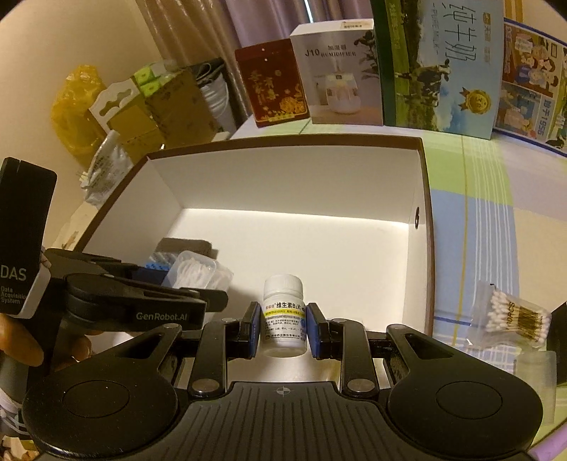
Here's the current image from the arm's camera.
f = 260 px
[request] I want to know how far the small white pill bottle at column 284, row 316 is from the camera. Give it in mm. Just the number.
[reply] 127
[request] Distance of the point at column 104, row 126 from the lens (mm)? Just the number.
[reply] 942
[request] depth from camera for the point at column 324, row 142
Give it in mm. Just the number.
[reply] 232
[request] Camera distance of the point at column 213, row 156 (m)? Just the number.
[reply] 0.286
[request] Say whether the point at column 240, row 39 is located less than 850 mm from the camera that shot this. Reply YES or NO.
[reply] NO.
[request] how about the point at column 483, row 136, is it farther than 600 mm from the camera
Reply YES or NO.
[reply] NO.
